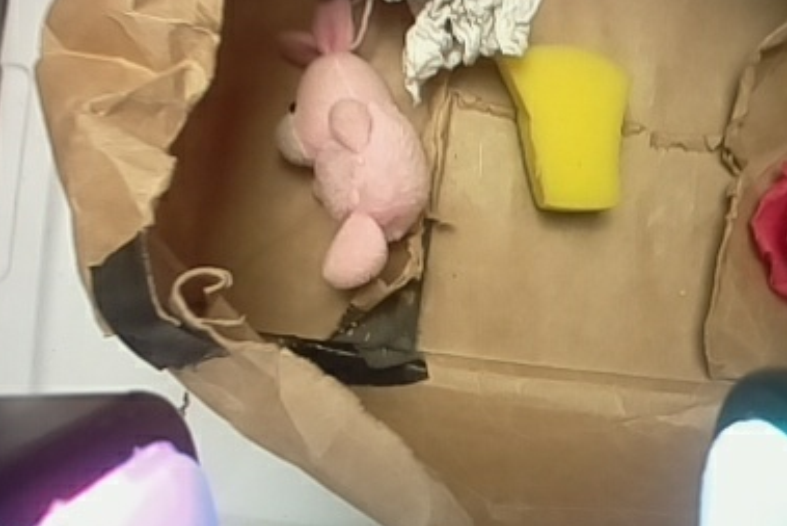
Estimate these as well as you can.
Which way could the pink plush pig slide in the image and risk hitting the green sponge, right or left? right
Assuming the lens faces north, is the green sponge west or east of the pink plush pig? east
